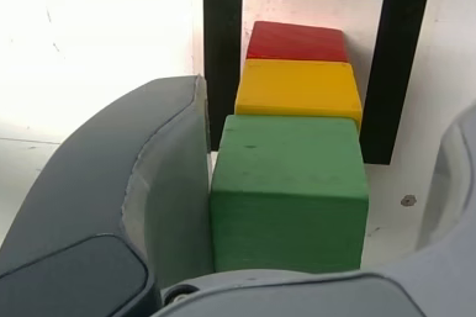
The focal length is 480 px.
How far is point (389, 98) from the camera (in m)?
0.232
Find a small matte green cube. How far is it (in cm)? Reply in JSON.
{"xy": [297, 201], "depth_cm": 11.9}
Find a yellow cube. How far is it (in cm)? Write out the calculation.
Position in the image: (292, 88)
Edges: (240, 83), (358, 96)
Span in pixels = sqrt((358 - 240)**2 + (96 - 83)**2) = 119 px
Physical span ~ 4.0 cm
Depth = focal length * physical span / span in pixels = 480 * 4.0 / 119 = 16.1 cm
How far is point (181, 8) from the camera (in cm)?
22.7
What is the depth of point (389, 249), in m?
0.282
